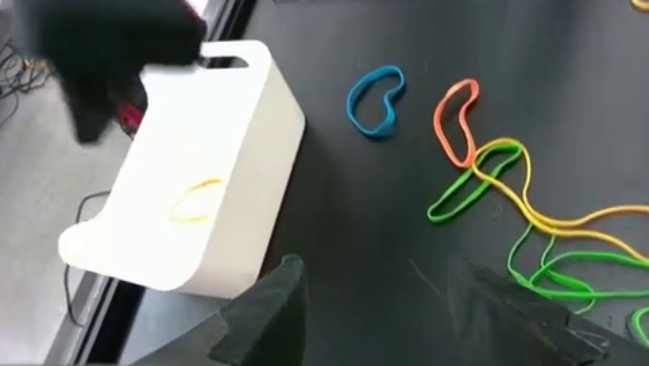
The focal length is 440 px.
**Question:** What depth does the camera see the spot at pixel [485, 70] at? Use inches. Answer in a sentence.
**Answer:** The z-distance from the camera to the spot at pixel [485, 70] is 13.6 inches.

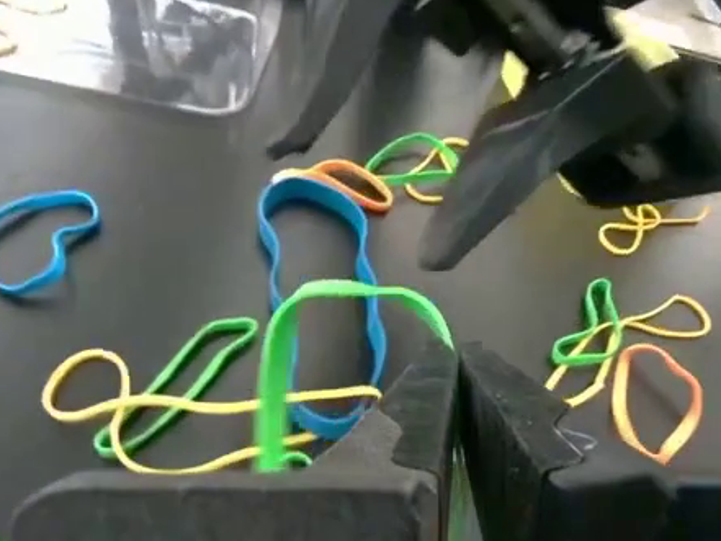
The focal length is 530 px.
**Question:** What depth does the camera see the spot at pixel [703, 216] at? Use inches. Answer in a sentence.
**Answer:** The z-distance from the camera to the spot at pixel [703, 216] is 15.3 inches.

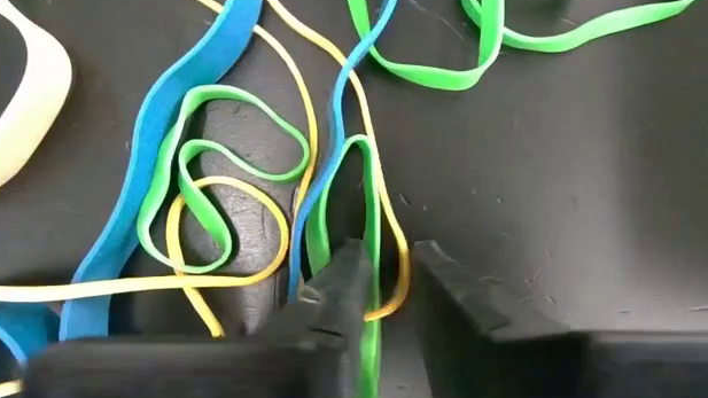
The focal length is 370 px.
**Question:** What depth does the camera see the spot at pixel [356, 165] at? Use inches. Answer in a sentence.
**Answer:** The z-distance from the camera to the spot at pixel [356, 165] is 4.1 inches.

